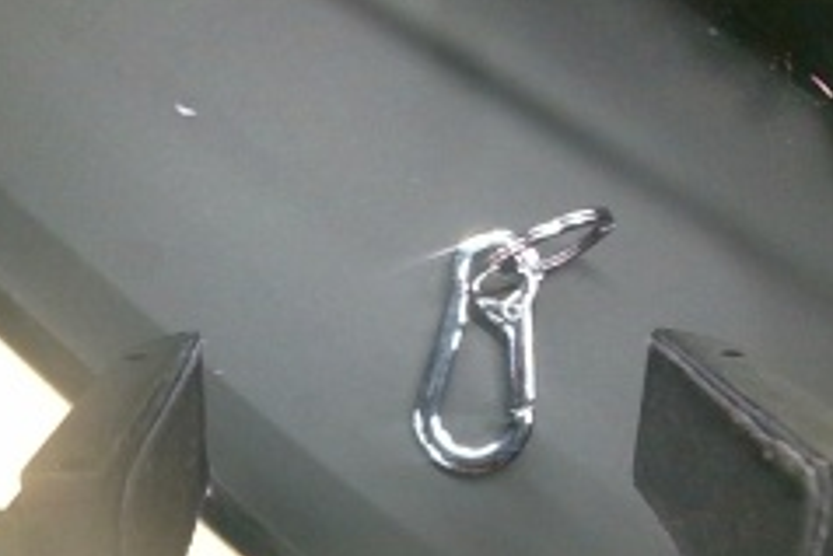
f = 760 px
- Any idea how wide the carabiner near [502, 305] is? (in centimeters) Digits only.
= 2.0
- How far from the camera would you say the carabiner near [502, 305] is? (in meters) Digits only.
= 0.159
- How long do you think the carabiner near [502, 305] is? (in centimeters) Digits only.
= 5.1
